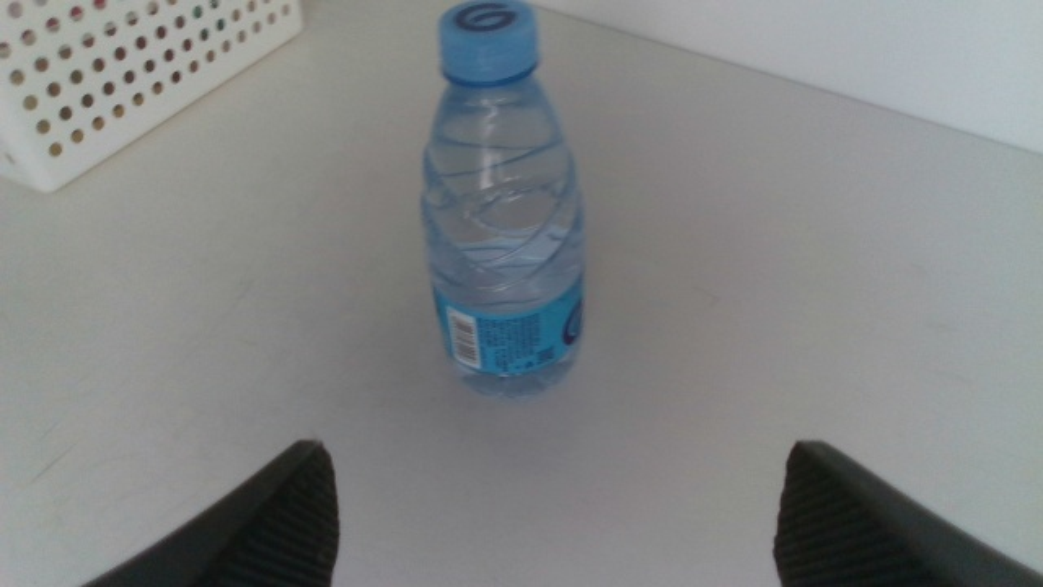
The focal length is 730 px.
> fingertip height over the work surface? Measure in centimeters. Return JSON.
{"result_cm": 16.0}
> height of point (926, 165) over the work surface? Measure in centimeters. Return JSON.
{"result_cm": 0.0}
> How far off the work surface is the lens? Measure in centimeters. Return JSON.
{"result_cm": 26.7}
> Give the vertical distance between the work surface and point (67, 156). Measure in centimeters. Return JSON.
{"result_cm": 2.1}
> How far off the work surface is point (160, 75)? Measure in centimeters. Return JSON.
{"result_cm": 3.6}
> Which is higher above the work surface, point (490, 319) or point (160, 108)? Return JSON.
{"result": "point (490, 319)"}
